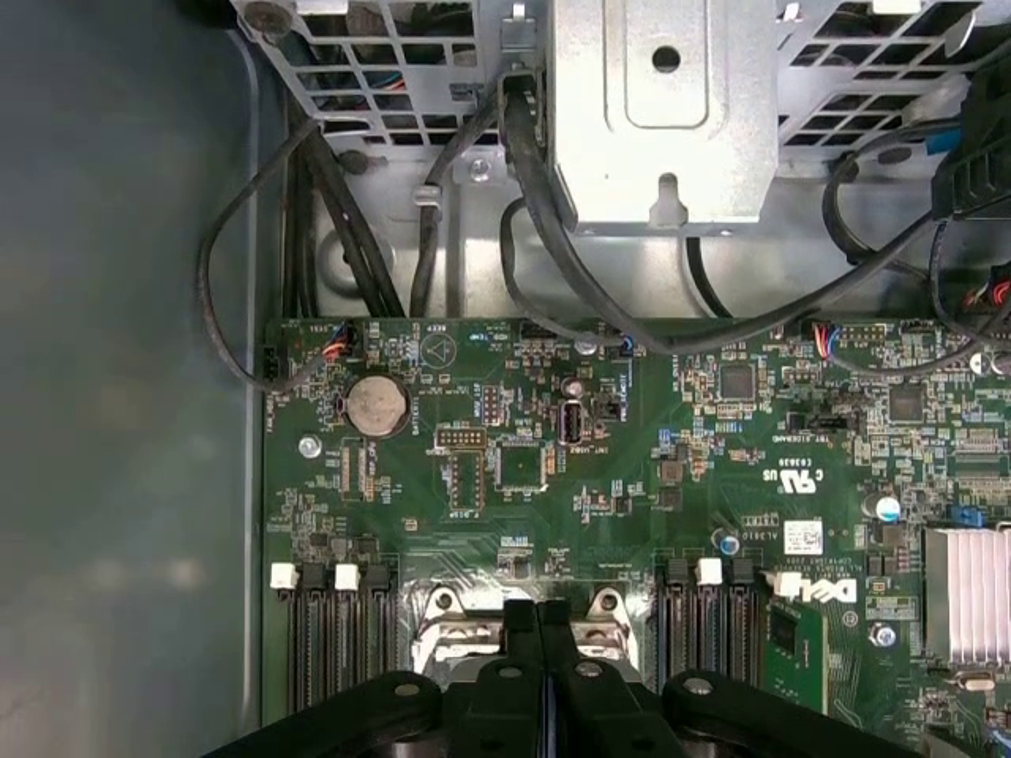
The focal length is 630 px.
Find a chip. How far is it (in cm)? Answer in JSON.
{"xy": [735, 375], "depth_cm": 21.4}
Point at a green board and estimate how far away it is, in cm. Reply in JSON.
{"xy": [755, 442], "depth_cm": 21.3}
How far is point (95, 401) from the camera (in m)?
0.132
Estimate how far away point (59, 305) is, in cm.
12.0
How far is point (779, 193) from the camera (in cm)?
23.0
